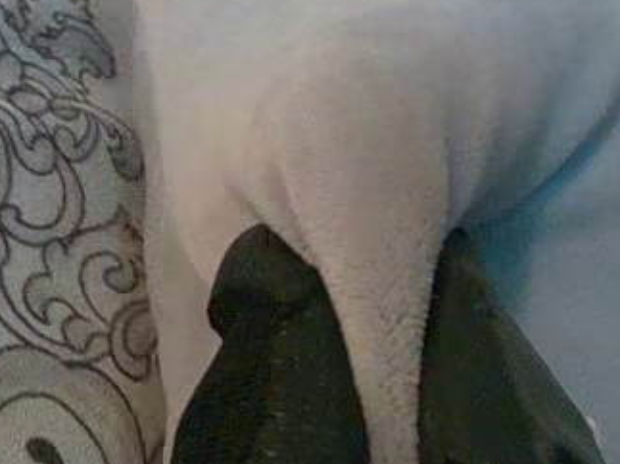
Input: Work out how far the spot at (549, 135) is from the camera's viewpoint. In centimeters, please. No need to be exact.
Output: 11 centimeters
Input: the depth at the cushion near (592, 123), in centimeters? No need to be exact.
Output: 12 centimeters
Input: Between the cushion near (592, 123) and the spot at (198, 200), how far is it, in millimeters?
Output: 59 millimeters
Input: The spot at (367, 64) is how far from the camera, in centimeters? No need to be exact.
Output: 9 centimeters
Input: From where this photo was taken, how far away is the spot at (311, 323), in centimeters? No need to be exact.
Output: 7 centimeters
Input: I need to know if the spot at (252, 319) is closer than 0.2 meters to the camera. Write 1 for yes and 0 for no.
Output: 1
